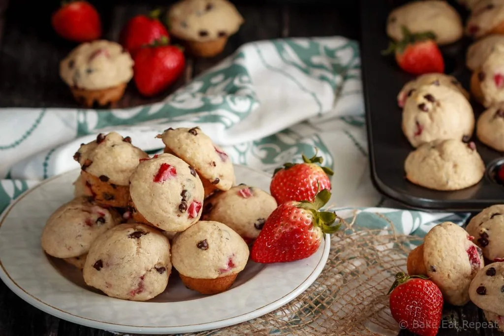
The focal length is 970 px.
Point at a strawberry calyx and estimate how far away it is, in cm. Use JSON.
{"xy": [407, 40], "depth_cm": 74.4}
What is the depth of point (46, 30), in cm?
84.8
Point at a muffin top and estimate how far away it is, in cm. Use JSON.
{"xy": [97, 66], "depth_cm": 71.8}
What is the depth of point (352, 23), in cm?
88.6
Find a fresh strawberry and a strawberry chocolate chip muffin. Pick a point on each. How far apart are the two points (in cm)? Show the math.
Fresh strawberry: at (294, 231), depth ≈ 50.8 cm
Strawberry chocolate chip muffin: at (129, 262), depth ≈ 49.6 cm
Difference in the image plane ≈ 8.6 cm
Depth difference = 50.8 - 49.6 = 1.2 cm
Distance = sqrt(difference in the image plane^2 + depth difference^2) = sqrt(8.6^2 + 1.2^2) = 8.7 cm
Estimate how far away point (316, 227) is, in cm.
51.4
